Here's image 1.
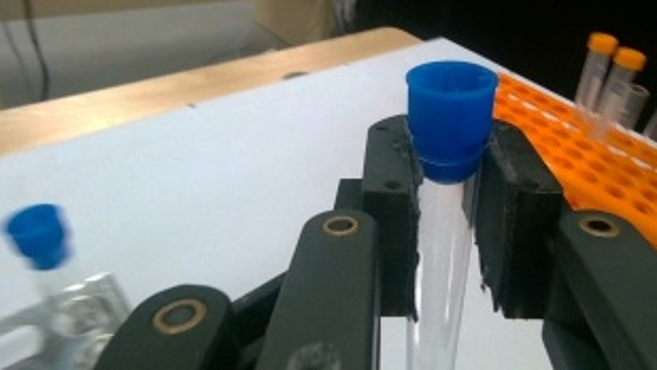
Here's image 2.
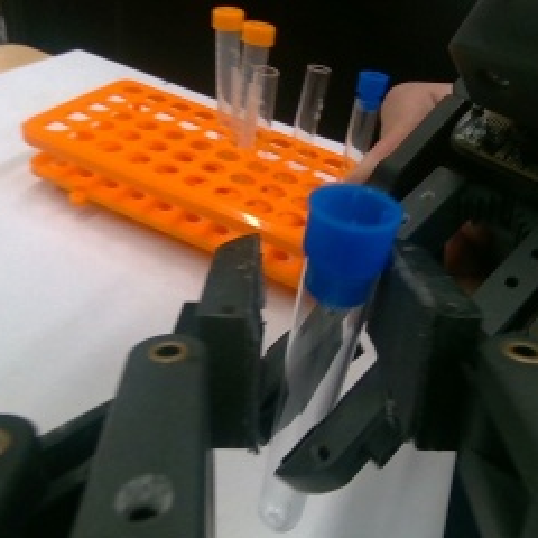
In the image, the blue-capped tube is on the right.
